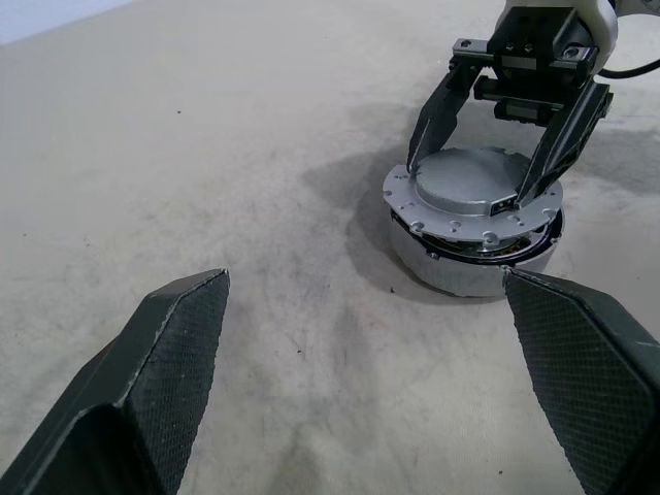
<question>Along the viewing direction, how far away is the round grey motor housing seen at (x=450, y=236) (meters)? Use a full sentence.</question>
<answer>The camera is separated from the round grey motor housing seen at (x=450, y=236) by 0.187 m.</answer>
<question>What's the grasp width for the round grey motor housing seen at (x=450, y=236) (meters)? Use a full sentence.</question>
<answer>A grasp on the round grey motor housing seen at (x=450, y=236) requires a jaw opening of about 0.087 m.</answer>
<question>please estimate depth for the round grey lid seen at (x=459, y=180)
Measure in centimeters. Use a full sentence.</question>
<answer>The distance between the lens and the round grey lid seen at (x=459, y=180) is 20.8 cm.</answer>
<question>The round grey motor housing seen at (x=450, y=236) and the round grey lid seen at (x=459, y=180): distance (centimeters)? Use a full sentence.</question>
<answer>The round grey motor housing seen at (x=450, y=236) and the round grey lid seen at (x=459, y=180) are 3.8 cm apart.</answer>
